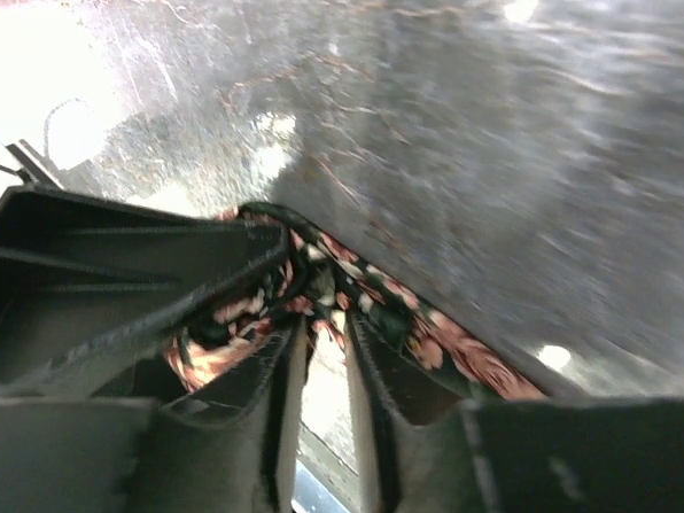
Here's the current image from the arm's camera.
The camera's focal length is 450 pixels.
farther from viewpoint the spot at (319, 118) vs the spot at (240, 133) ... the spot at (240, 133)
distance from camera to the spot at (95, 40) ... 17 cm
depth order the spot at (645, 332) vs the spot at (32, 328) - farther ... the spot at (32, 328)
the spot at (549, 387) z-depth ... 11 cm
the spot at (175, 240) depth from viewpoint ... 13 cm
